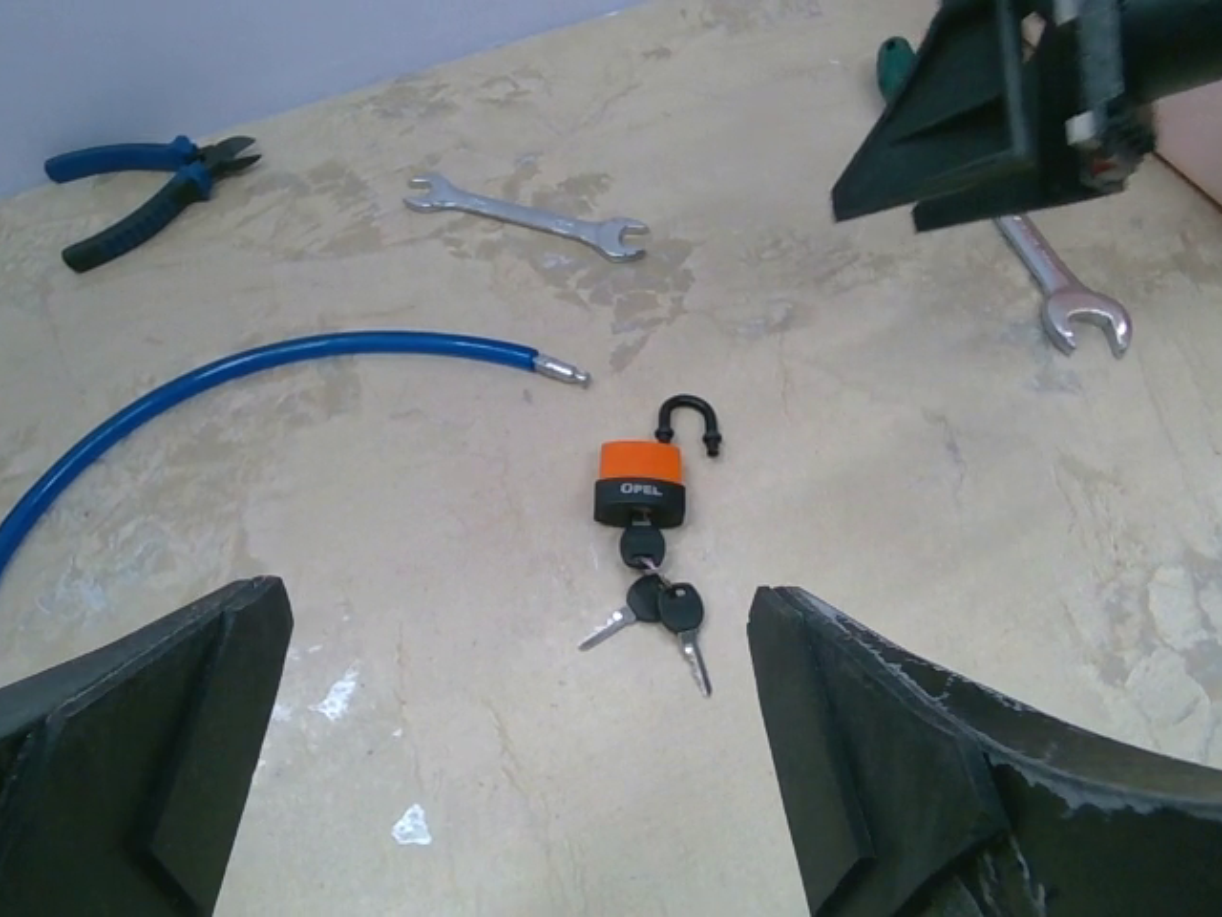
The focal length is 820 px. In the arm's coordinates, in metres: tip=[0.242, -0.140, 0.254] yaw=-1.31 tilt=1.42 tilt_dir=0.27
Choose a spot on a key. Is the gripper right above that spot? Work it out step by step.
Key: at (640, 553)
Going straight down, the gripper lands at: (574, 833)
Offset right in the image ~ 0.035 m
Offset up in the image ~ 0.123 m
Image right, in the arm's axes = (cos(yaw), sin(yaw)) = (cos(-1.31), sin(-1.31)) = (0.258, -0.966)
Image up, in the arm's axes = (-sin(yaw), cos(yaw)) = (0.966, 0.258)
Move = offset right * image right + offset up * image up = 0.035 * (0.258, -0.966) + 0.123 * (0.966, 0.258) = (0.128, -0.002) m
Goal = tip + move = (0.242, -0.140) + (0.128, -0.002) = (0.370, -0.142) m
Length of the move = sqrt(0.128**2 + (-0.002)**2) = 0.128 m
Lined up (within 0.02 m)? 0.128 >= 0.02, so no
